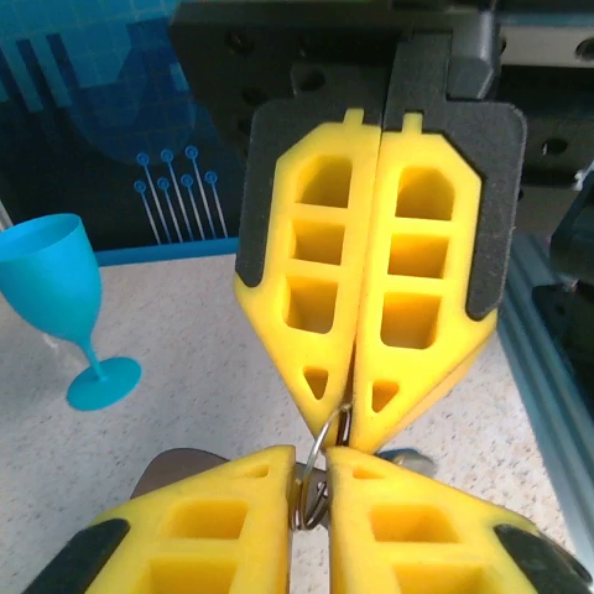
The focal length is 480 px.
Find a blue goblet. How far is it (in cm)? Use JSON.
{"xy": [40, 262], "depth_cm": 36.3}
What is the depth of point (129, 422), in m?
0.431
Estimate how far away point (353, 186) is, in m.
0.090
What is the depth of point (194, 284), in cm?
61.7
